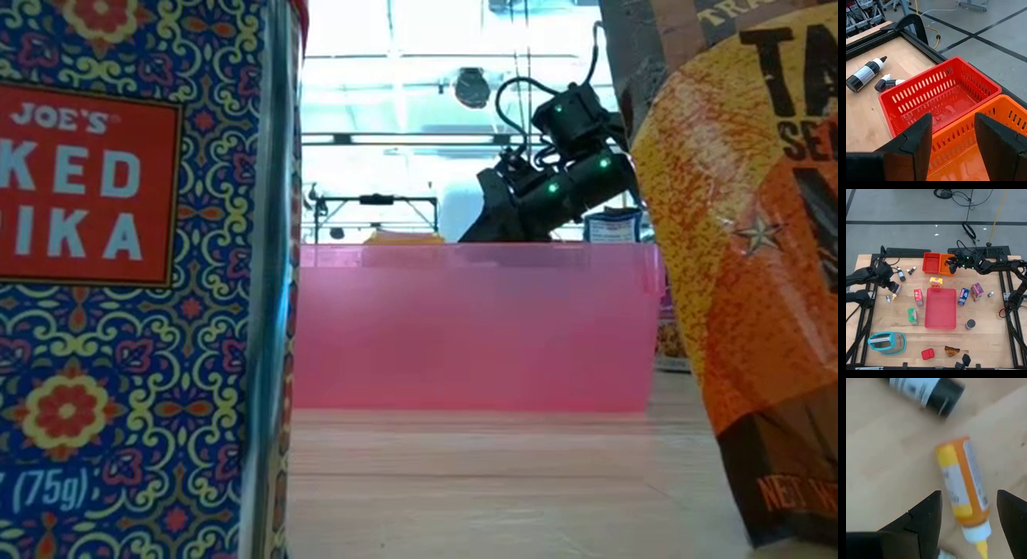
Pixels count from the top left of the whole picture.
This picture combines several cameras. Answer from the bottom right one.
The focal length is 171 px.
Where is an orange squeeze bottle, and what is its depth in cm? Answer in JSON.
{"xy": [963, 488], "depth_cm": 14.0}
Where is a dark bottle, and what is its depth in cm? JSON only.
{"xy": [921, 385], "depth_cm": 13.4}
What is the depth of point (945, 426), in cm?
16.9
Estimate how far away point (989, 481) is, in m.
0.180
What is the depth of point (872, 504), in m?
0.157
